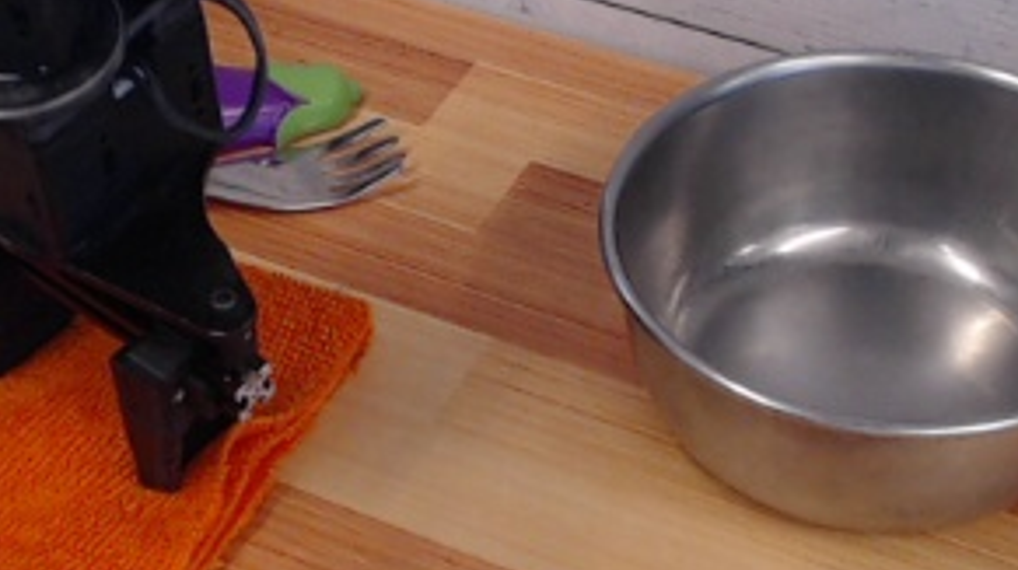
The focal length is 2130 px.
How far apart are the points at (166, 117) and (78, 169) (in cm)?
2.3
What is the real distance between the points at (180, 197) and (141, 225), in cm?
1.0
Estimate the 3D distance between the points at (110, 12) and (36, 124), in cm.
2.7
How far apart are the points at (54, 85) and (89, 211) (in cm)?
3.5
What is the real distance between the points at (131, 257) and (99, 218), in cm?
1.0
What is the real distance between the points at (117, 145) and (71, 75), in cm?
2.6
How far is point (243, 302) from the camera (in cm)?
40.3
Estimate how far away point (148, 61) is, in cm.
39.9
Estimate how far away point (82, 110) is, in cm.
39.1
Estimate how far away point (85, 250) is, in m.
0.411
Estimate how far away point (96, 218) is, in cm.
40.9
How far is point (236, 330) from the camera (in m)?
0.399
